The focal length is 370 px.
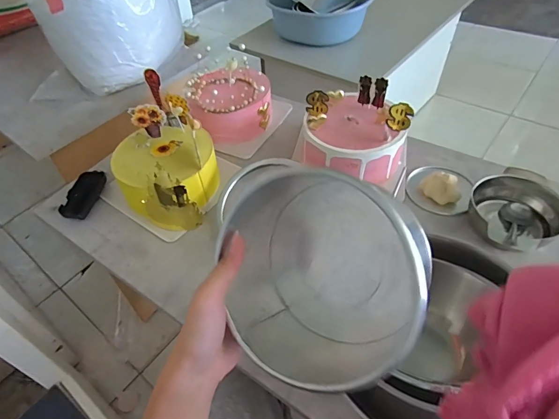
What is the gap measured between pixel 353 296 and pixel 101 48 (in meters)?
0.882

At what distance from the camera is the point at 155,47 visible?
0.932 m

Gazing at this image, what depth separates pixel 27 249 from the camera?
1.203 m

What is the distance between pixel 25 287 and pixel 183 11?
6.034 ft

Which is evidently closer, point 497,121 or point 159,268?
point 159,268

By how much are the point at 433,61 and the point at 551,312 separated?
1472 millimetres

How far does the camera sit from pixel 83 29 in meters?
0.850

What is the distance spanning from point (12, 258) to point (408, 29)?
1.719m

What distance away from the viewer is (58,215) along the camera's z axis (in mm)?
644

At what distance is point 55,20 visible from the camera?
2.782 feet

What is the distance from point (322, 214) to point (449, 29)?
143.8 cm

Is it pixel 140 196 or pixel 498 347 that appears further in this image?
pixel 140 196

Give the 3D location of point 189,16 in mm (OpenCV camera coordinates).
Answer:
(-576, -1233, 2301)

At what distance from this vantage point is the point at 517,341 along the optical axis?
0.247 metres

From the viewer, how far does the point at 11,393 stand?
90.2cm

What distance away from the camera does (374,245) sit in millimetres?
309

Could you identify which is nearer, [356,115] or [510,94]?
[356,115]

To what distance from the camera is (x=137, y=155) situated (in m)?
0.629

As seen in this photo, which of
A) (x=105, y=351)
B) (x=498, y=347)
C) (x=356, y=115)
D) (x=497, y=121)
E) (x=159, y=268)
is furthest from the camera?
(x=497, y=121)

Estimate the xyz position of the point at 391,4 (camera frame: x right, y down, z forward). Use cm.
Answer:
(45.0, -83.1, 152.0)

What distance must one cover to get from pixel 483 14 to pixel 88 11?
2.208 meters

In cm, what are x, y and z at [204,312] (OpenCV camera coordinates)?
(-5.5, 7.5, 26.7)

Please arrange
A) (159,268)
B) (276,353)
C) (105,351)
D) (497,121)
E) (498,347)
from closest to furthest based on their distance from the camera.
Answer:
(498,347) → (276,353) → (159,268) → (105,351) → (497,121)
